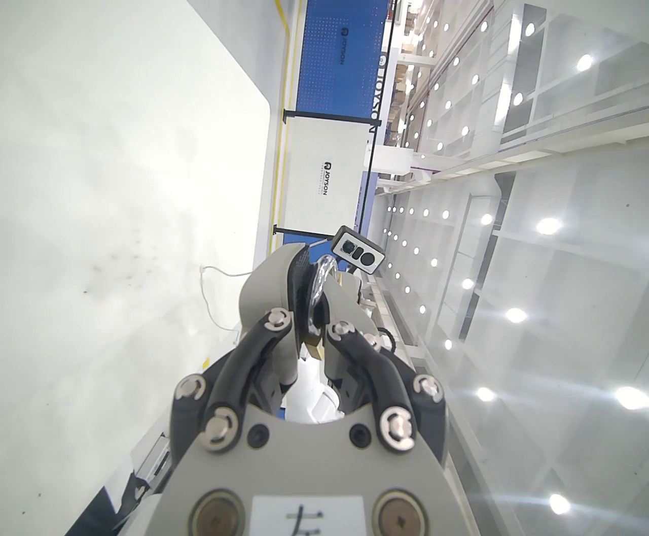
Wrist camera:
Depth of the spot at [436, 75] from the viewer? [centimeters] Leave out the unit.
669.4

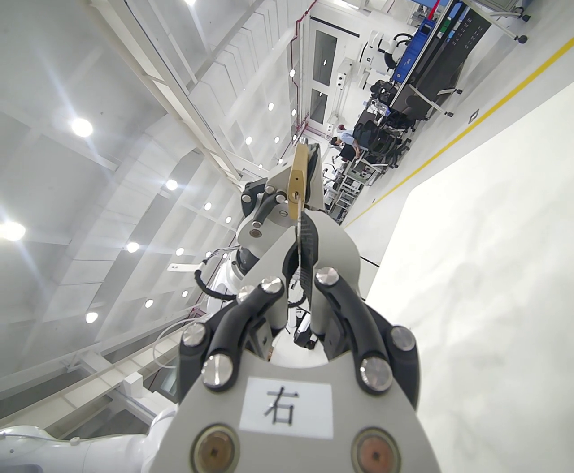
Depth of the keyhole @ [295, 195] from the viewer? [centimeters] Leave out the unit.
19.4

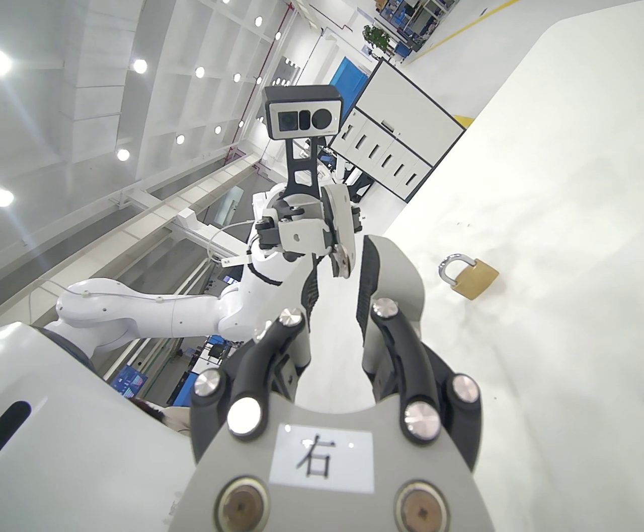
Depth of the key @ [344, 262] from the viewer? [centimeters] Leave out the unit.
20.9

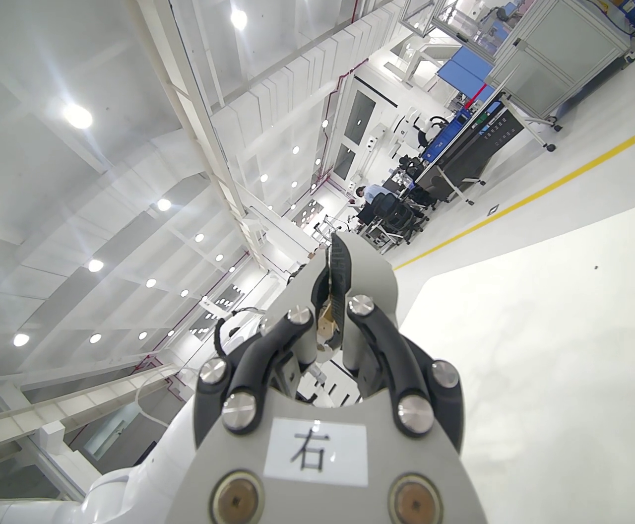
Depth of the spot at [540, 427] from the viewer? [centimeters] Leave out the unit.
21.0

